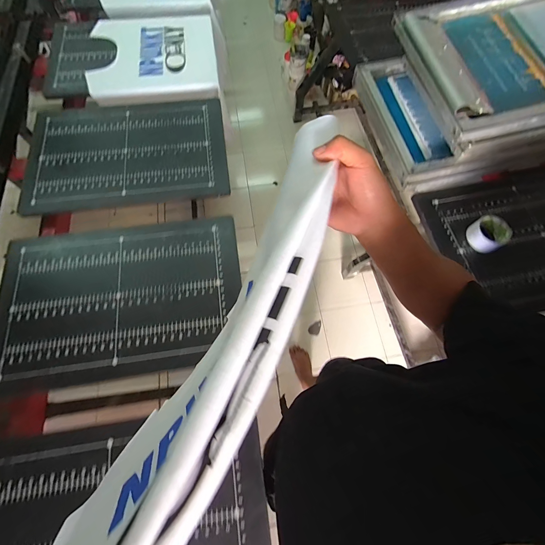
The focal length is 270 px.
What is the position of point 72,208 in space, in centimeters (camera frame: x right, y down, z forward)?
(-57.7, -18.4, 76.9)

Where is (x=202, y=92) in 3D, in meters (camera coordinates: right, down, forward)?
(-0.258, -0.661, 0.978)

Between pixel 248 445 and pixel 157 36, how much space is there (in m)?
1.475

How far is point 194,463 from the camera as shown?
0.573 feet

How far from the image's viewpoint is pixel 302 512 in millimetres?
414

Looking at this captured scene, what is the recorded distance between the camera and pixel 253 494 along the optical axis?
21.56 inches

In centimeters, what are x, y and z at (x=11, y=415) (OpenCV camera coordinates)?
(-64.6, 35.4, 65.8)

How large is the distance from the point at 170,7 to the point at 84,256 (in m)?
1.236

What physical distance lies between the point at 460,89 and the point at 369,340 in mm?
1319

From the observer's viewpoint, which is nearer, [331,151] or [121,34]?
[331,151]

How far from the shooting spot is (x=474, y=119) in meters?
0.649

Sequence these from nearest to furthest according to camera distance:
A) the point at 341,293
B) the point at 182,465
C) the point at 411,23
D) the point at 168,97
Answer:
the point at 182,465 → the point at 411,23 → the point at 168,97 → the point at 341,293

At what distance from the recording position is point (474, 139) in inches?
27.90

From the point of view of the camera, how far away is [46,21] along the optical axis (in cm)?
108.2

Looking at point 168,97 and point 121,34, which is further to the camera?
point 121,34

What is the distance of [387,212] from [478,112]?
0.624 metres

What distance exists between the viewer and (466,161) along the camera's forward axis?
2.521 ft

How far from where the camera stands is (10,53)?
971 mm

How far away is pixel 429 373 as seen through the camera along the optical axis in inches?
15.41

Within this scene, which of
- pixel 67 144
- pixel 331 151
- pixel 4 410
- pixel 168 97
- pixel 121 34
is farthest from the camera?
pixel 121 34

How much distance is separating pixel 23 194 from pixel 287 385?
4.399 ft

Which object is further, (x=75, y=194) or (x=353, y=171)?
(x=75, y=194)

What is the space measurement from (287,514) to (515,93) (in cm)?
106.4
